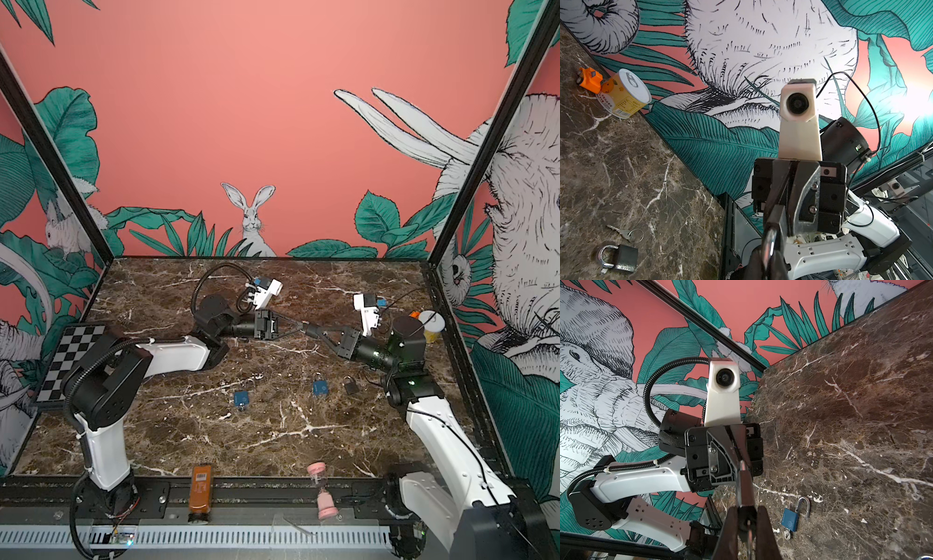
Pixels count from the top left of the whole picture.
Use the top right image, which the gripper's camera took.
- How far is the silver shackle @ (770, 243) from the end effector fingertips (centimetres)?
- 1.1cm
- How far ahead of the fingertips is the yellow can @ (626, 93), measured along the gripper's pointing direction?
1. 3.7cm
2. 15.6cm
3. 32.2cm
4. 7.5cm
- 3.
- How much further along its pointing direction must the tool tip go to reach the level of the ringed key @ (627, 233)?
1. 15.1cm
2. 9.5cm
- 1.
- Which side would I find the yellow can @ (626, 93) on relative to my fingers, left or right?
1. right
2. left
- 2.
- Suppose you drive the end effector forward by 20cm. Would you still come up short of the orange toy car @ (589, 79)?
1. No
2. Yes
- 2.
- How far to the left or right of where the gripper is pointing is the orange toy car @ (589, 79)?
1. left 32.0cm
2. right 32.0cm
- 1.
